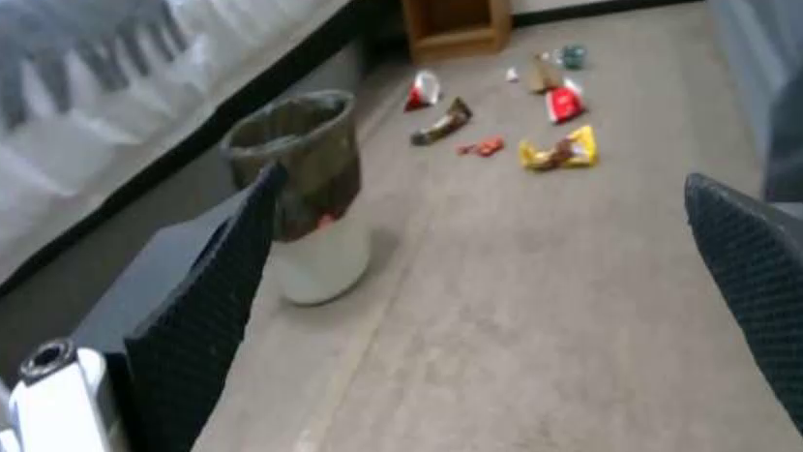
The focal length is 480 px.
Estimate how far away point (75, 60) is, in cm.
83.6
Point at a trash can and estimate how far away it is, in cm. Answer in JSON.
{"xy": [325, 231], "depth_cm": 85.8}
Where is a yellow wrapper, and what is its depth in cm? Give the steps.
Pixel: (583, 151)
Edge pixels: (520, 162), (595, 144)
Apparent span = √((595 − 520)² + (162 − 144)²) = 77 px
True span ≈ 17.8 cm
Depth = focal length × true span ÷ apparent span = 480 × 17.8 ÷ 77 = 111.0 cm
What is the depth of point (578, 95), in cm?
132.7
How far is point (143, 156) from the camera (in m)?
0.968
